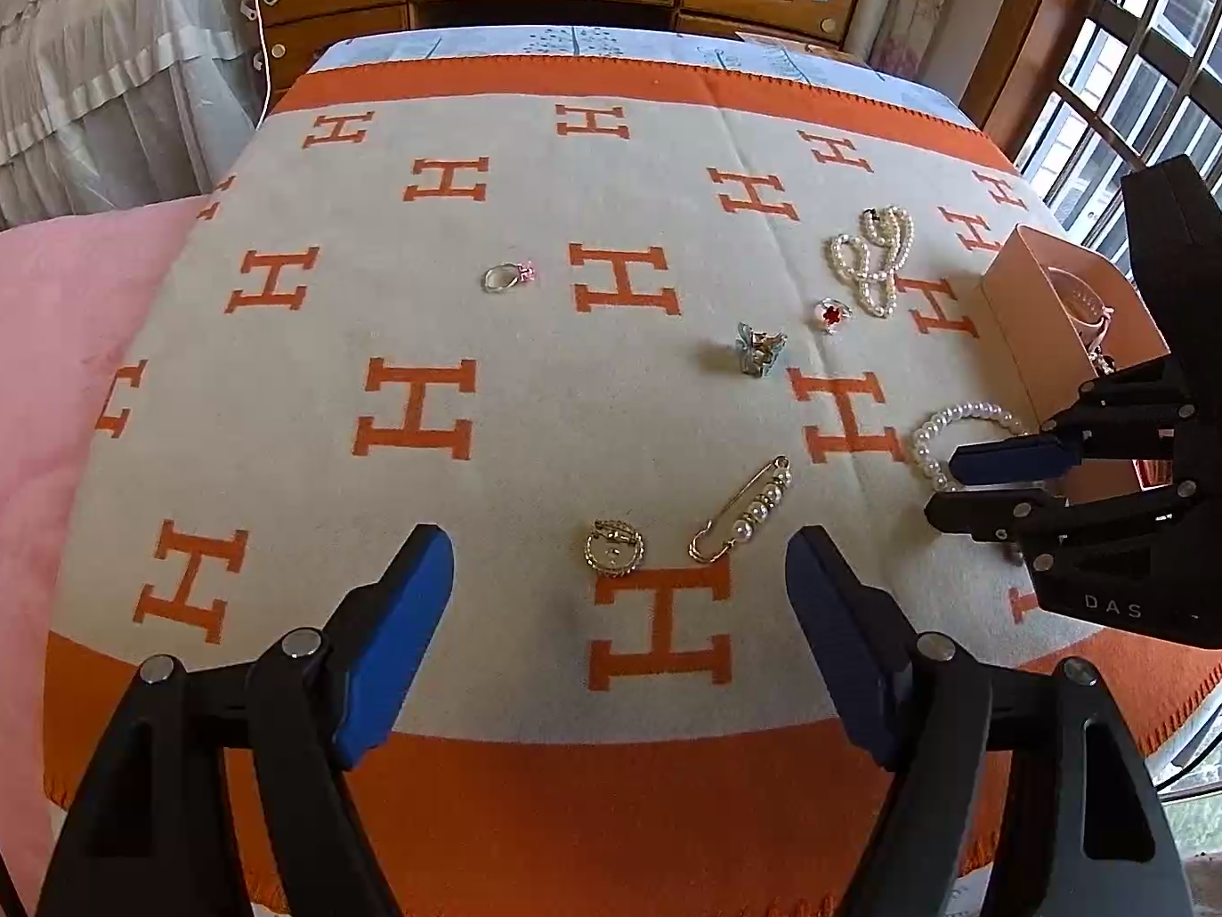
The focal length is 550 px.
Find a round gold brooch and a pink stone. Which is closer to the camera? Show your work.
Round gold brooch: at (614, 548), depth ≈ 17.5 cm
Pink stone: at (510, 277), depth ≈ 24.1 cm
Depths: 17.5 < 24.1
Closer to the camera: round gold brooch
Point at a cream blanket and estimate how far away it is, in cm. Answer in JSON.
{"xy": [528, 431], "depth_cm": 19.9}
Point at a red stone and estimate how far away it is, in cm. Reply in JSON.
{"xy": [832, 315], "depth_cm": 23.9}
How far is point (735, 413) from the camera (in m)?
0.21
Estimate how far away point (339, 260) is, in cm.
24.0
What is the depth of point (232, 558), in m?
0.16
